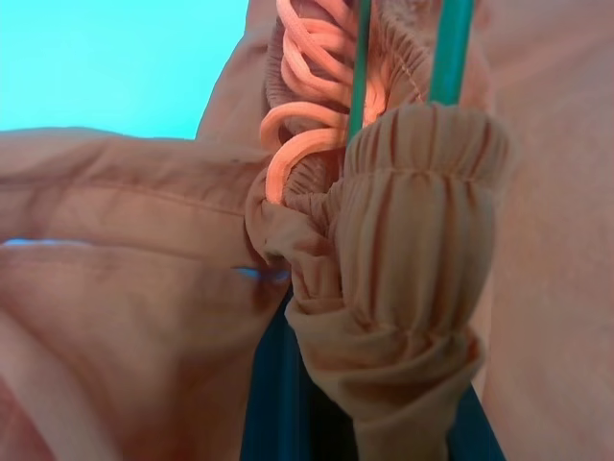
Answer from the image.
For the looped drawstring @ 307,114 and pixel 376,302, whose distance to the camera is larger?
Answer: The looped drawstring @ 307,114.
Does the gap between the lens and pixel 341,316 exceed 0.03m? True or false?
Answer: True.
